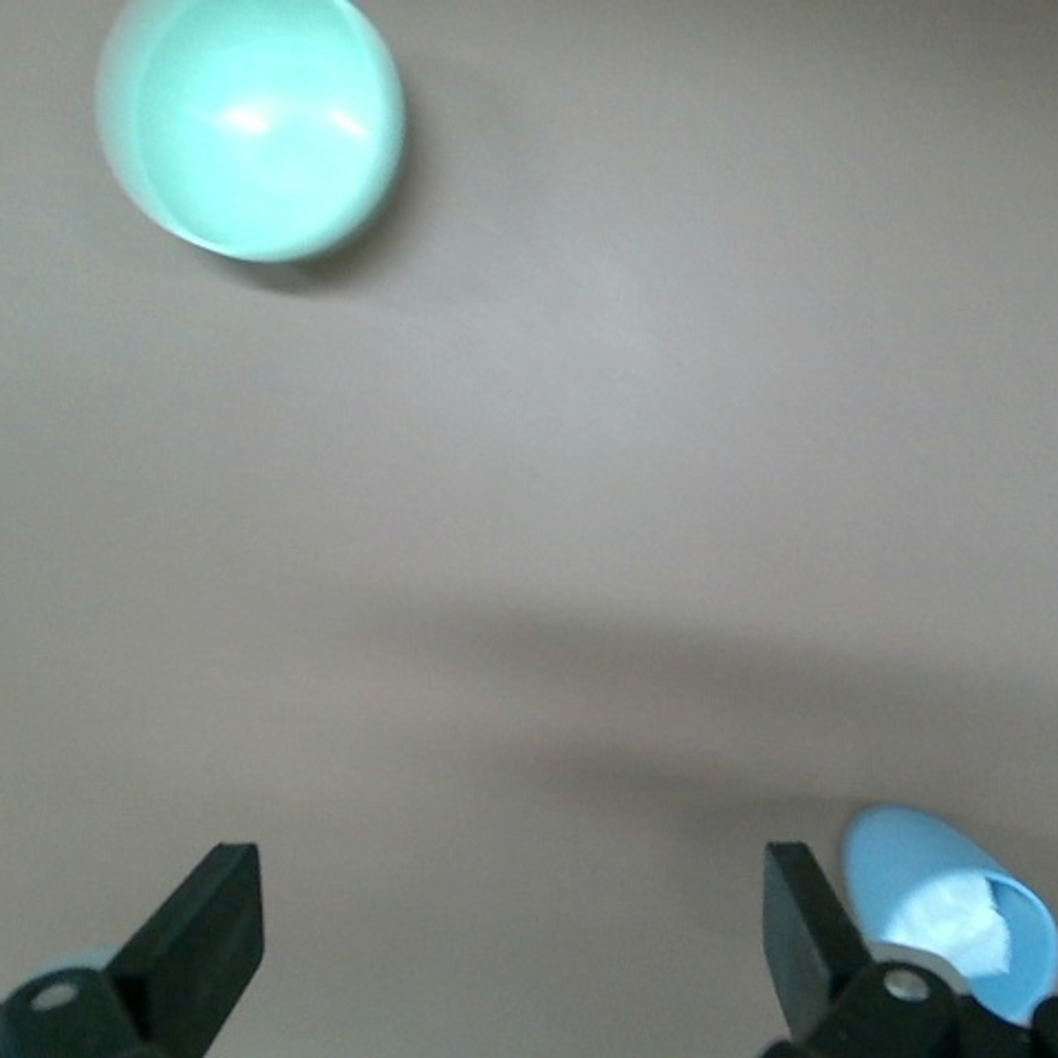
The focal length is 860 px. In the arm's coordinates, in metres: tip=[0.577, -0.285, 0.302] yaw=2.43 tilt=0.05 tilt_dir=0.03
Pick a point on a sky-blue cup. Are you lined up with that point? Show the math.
Sky-blue cup: at (902, 849)
Going straight down, the gripper lands at: (573, 581)
Offset right in the image ≈ 0.163 m
Offset up in the image ≈ -0.128 m
Image right, in the arm's axes = (cos(yaw), sin(yaw)) = (cos(2.43), sin(2.43)) = (-0.757, 0.653)
Image up, in the arm's axes = (-sin(yaw), cos(yaw)) = (-0.653, -0.757)
Move = offset right × image right + offset up × image up = 0.163 × (-0.757, 0.653) + (-0.128) × (-0.653, -0.757) = (-0.040, 0.203) m
Goal = tip + move = (0.577, -0.285) + (-0.040, 0.203) = (0.537, -0.082) m
Distance to move = √((-0.040)² + 0.203²) = 0.207 m
Lined up (within 0.02 m)? 0.207 ≥ 0.02, so no
